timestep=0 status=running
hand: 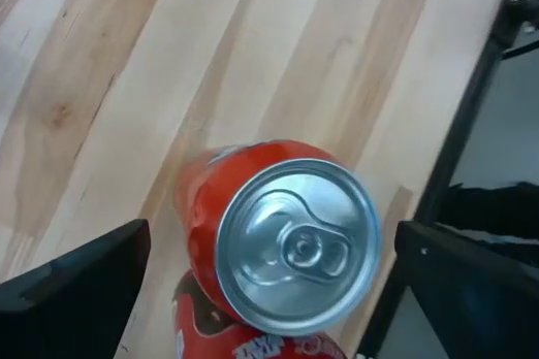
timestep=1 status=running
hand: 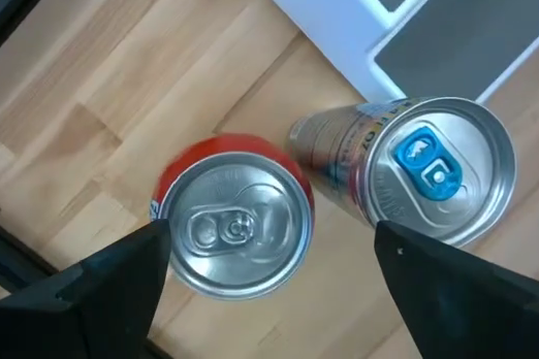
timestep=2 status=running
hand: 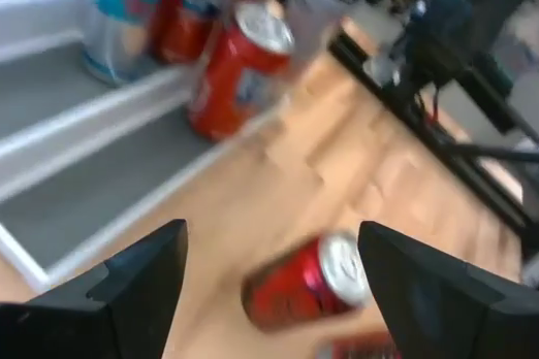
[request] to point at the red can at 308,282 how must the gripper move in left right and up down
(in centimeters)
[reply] Right: 3.5 centimeters, down: 9.5 centimeters.
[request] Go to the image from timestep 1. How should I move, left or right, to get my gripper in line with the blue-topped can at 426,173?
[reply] Right.
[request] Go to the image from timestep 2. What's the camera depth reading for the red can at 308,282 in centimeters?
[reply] Approx. 23.5 centimeters.
